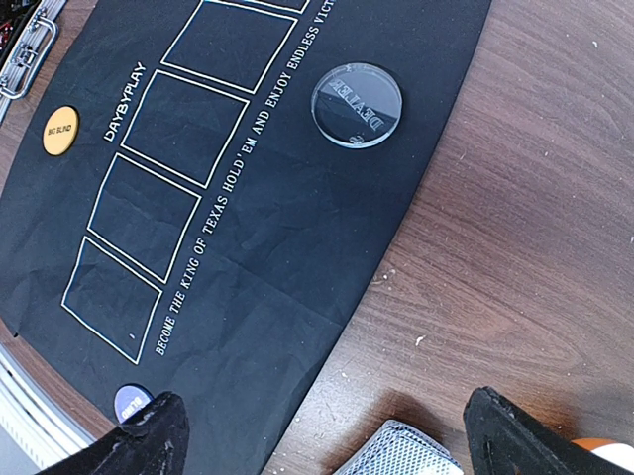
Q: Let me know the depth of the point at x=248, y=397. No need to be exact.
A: 0.22 m.
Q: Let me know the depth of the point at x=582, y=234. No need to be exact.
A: 0.20 m.
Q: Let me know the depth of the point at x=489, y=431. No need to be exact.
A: 0.08 m.
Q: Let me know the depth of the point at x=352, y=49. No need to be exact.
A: 0.22 m.
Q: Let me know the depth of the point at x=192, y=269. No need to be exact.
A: 0.23 m.
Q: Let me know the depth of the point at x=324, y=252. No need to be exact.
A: 0.21 m.
